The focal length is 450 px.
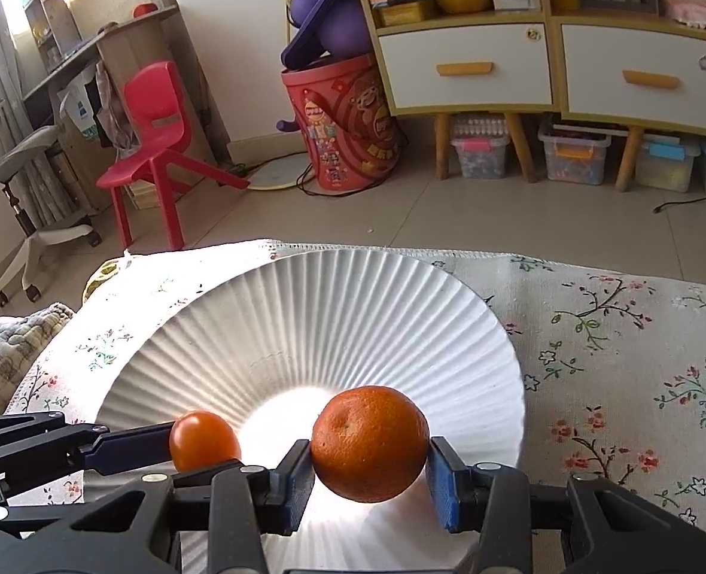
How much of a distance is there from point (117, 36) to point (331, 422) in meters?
1.586

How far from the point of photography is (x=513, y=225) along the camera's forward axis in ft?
2.940

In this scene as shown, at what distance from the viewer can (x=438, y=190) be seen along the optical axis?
1.068 metres

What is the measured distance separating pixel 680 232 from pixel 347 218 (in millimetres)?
769

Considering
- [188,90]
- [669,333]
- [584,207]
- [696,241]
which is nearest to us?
[669,333]

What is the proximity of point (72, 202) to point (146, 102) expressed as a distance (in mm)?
837

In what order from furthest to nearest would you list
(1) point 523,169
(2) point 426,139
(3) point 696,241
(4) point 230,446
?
1. (2) point 426,139
2. (1) point 523,169
3. (3) point 696,241
4. (4) point 230,446

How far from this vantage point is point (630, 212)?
827mm

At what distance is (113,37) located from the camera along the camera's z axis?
1.163m

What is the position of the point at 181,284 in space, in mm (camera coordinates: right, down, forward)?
(-136, -5, 336)

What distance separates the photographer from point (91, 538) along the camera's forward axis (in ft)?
0.180

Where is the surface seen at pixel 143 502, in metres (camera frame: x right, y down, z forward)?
(-0.041, 0.040, 0.072)

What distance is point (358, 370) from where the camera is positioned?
0.224 m

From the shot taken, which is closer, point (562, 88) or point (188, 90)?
point (562, 88)

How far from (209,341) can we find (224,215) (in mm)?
1109

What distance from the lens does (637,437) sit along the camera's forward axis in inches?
6.53

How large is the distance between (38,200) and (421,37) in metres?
1.698

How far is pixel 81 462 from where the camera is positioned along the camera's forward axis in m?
0.151

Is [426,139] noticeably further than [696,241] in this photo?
Yes

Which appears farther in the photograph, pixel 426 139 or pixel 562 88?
pixel 426 139

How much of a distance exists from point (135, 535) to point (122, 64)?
1603 mm

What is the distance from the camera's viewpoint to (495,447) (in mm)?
145

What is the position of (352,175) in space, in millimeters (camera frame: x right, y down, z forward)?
(-2, -295, 1147)
